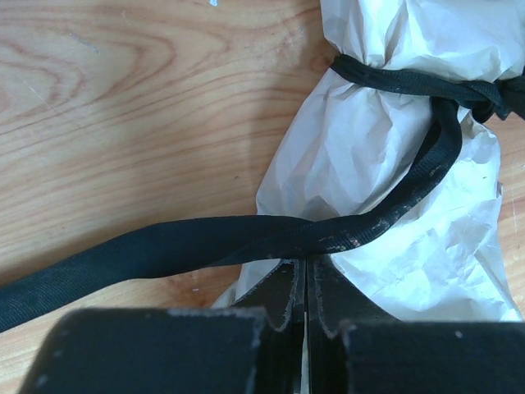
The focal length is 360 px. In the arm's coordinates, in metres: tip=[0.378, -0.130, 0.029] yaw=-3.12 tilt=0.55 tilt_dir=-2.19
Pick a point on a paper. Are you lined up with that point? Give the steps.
Paper: pixel (427, 271)
Where the gripper would land: (292, 220)
Offset right in the image ≈ 0.056 m
Offset up in the image ≈ -0.020 m
Image right, in the arm's axes = (cos(yaw), sin(yaw)) = (cos(-3.12), sin(-3.12)) = (-1.000, -0.022)
Image up, in the arm's axes = (-sin(yaw), cos(yaw)) = (0.022, -1.000)
Move = offset right × image right + offset up × image up = 0.056 × (-1.000, -0.022) + (-0.020) × (0.022, -1.000) = (-0.056, 0.019) m
Target = tip + move = (0.378, -0.130) + (-0.056, 0.019) = (0.322, -0.111) m
Length of the move = √((-0.056)² + 0.019²) = 0.059 m
Lined up (within 0.02 m)? 0.059 ≥ 0.02, so no
